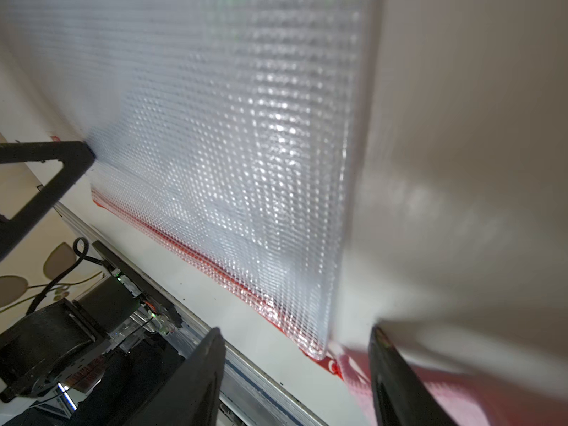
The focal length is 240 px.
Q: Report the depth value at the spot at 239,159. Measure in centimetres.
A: Approx. 7.2 centimeters
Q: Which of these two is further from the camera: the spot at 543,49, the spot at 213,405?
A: The spot at 213,405
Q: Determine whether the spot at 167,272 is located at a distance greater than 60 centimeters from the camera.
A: No
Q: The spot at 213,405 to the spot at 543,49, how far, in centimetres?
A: Approx. 12.2 centimeters
